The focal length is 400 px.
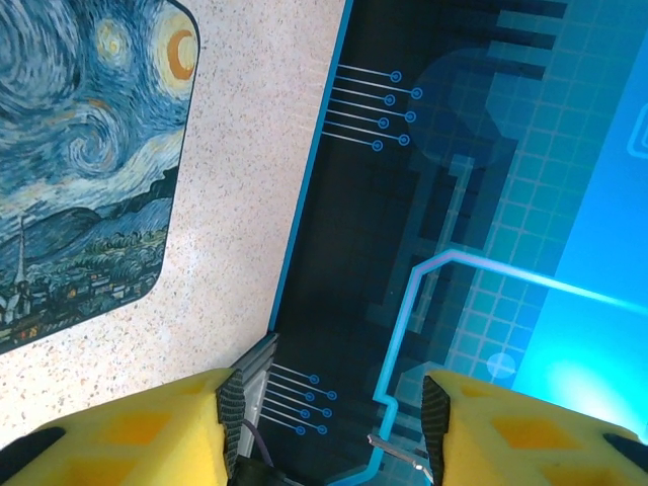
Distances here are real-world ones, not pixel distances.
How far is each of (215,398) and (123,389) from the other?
0.296 meters

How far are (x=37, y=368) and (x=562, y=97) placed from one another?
0.683 m

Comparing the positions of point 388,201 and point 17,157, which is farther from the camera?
point 388,201

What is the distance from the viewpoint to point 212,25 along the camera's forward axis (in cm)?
29.5

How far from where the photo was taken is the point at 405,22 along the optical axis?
2.016ft

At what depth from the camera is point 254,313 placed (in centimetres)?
57.3

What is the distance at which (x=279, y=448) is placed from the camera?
75.9cm

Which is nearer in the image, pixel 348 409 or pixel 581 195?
pixel 581 195

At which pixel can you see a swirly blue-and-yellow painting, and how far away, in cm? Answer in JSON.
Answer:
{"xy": [81, 172], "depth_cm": 13.2}

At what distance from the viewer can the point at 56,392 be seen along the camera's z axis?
0.250 meters

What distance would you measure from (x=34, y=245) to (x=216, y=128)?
0.239 m

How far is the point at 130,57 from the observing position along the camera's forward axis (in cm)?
13.7

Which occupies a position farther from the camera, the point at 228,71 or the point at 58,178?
the point at 228,71

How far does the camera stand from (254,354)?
2.053ft

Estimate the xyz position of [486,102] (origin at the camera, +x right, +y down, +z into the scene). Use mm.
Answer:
(248, -213, 598)

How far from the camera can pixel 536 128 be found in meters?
0.584

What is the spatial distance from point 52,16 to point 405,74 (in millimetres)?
590

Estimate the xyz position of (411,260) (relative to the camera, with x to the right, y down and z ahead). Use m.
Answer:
(0.145, 0.030, 0.654)
